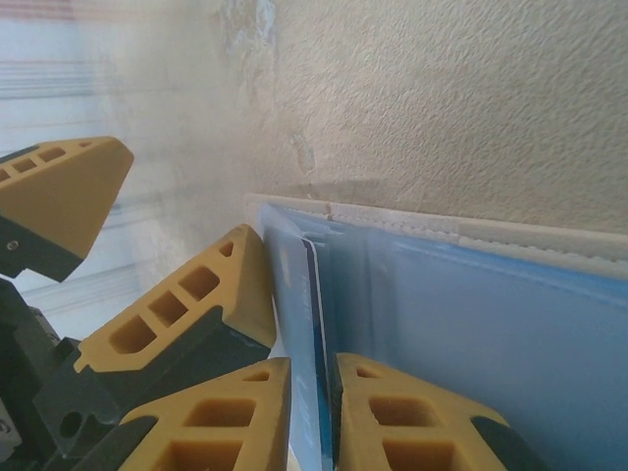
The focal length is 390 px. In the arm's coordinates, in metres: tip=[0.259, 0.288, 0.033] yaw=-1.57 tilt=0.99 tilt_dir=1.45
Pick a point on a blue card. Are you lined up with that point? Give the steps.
Blue card: pixel (315, 304)
Spot straight below the gripper: (370, 347)
Gap right in the image ≈ -0.018 m
Gap up in the image ≈ 0.006 m
Image right, in the arm's axes = (cos(yaw), sin(yaw)) = (cos(-1.57), sin(-1.57)) = (0.001, -1.000)
Image up, in the arm's axes = (-sin(yaw), cos(yaw)) = (1.000, 0.001)
Move = gap right * image right + gap up * image up = -0.018 * (0.001, -1.000) + 0.006 * (1.000, 0.001) = (0.006, 0.018) m
Goal = tip + move = (0.259, 0.288) + (0.006, 0.018) = (0.265, 0.306) m
Length of the move = sqrt(0.006^2 + 0.018^2) = 0.019 m
Lined up (within 0.02 m)? 0.019 < 0.02, so yes
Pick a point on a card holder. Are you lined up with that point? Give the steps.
Card holder: pixel (491, 314)
Spot straight below the gripper: (370, 347)
Gap right in the image ≈ 0.031 m
Gap up in the image ≈ 0.026 m
Image right, in the arm's axes = (cos(yaw), sin(yaw)) = (cos(-1.57), sin(-1.57)) = (0.001, -1.000)
Image up, in the arm's axes = (-sin(yaw), cos(yaw)) = (1.000, 0.001)
Move = gap right * image right + gap up * image up = 0.031 * (0.001, -1.000) + 0.026 * (1.000, 0.001) = (0.026, -0.031) m
Goal = tip + move = (0.259, 0.288) + (0.026, -0.031) = (0.285, 0.257) m
Length of the move = sqrt(0.026^2 + (-0.031)^2) = 0.040 m
Lined up (within 0.02 m)? 0.040 >= 0.02, so no
